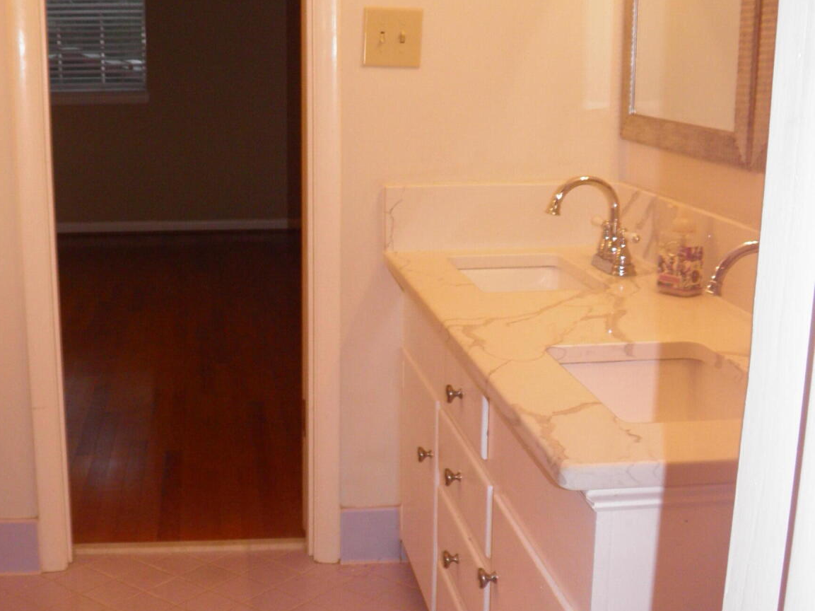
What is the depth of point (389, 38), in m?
2.69
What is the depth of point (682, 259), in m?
2.27
